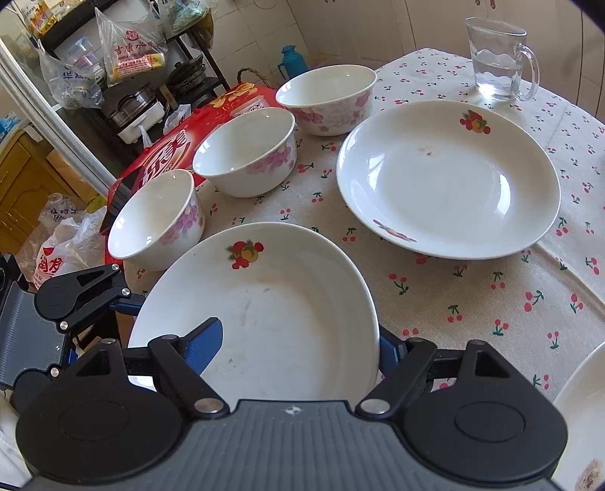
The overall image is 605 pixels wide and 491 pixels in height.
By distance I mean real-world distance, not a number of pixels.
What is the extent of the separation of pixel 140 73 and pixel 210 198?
1028 mm

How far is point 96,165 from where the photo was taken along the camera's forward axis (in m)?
0.70

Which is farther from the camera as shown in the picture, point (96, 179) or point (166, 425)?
point (96, 179)

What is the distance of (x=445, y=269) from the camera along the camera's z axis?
0.17 meters

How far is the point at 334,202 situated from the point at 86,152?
840mm

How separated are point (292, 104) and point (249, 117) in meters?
0.05

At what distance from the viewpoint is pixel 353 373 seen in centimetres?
12.0

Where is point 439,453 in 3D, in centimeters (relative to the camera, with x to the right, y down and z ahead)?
(2.8, 3.7, 3.8)

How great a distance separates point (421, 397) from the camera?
57 mm

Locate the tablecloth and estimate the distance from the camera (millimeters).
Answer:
[472,298], 155 millimeters

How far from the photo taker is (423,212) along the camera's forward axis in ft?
0.66

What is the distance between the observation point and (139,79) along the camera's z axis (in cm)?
108.6

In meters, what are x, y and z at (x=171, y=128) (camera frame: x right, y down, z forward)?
(-0.450, -0.487, 0.895)

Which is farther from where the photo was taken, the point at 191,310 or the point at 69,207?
the point at 69,207

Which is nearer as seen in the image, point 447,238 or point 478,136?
point 447,238

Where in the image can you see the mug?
[498, 60]

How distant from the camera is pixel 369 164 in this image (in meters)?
0.23

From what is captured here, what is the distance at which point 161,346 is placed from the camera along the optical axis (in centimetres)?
8.2

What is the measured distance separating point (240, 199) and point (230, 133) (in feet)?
0.27
